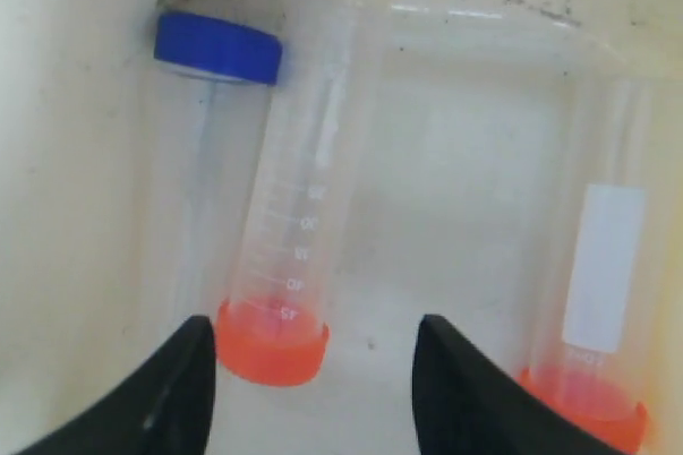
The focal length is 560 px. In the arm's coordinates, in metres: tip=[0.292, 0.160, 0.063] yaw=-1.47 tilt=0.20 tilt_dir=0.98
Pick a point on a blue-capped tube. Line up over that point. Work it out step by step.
Blue-capped tube: pixel (219, 49)
Going straight down, the gripper lands at: (342, 270)
Gap right in the picture ~ -0.032 m
Gap up in the picture ~ 0.065 m
Picture right, in the arm's axes = (cos(yaw), sin(yaw)) = (cos(-1.47), sin(-1.47)) = (0.101, -0.995)
Picture up, in the arm's axes = (-sin(yaw), cos(yaw)) = (0.995, 0.101)
Move = gap right * picture right + gap up * picture up = -0.032 * (0.101, -0.995) + 0.065 * (0.995, 0.101) = (0.061, 0.038) m
Target = tip + move = (0.292, 0.160) + (0.061, 0.038) = (0.353, 0.198) m
Distance to move = sqrt(0.061**2 + 0.038**2) = 0.072 m
Lined up to begin with (within 0.02 m)? 0.072 >= 0.02, so no
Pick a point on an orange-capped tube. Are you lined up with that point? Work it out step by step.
Orange-capped tube: pixel (273, 351)
Going straight down, the gripper lands at: (342, 270)
Gap right in the picture ~ -0.017 m
Gap up in the picture ~ -0.016 m
Picture right, in the arm's axes = (cos(yaw), sin(yaw)) = (cos(-1.47), sin(-1.47)) = (0.101, -0.995)
Picture up, in the arm's axes = (-sin(yaw), cos(yaw)) = (0.995, 0.101)
Move = gap right * picture right + gap up * picture up = -0.017 * (0.101, -0.995) + (-0.016) * (0.995, 0.101) = (-0.018, 0.015) m
Target = tip + move = (0.292, 0.160) + (-0.018, 0.015) = (0.274, 0.175) m
Distance to move = sqrt((-0.018)**2 + 0.015**2) = 0.023 m
Lined up (within 0.02 m)? 0.023 >= 0.02, so no
